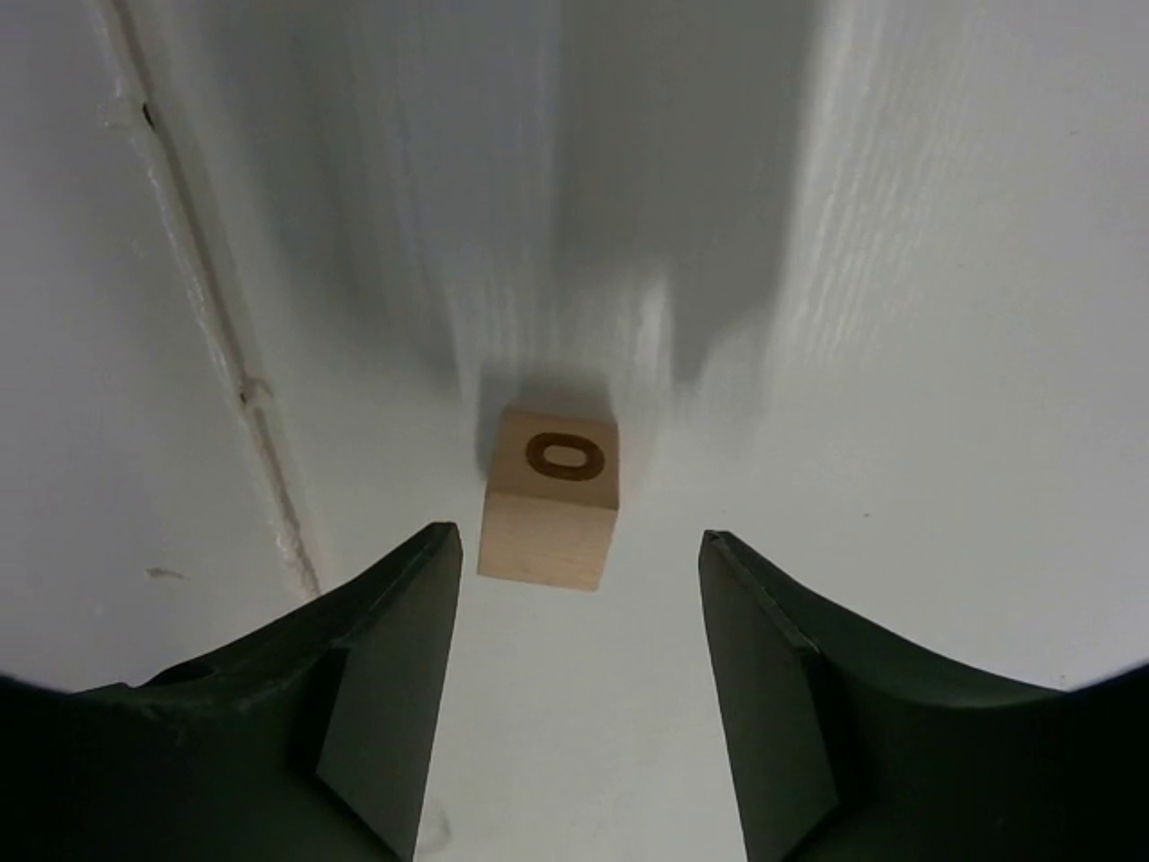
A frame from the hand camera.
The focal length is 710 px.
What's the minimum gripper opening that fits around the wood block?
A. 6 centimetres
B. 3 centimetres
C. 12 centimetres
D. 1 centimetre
B. 3 centimetres
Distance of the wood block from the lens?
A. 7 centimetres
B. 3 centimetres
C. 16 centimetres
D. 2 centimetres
C. 16 centimetres
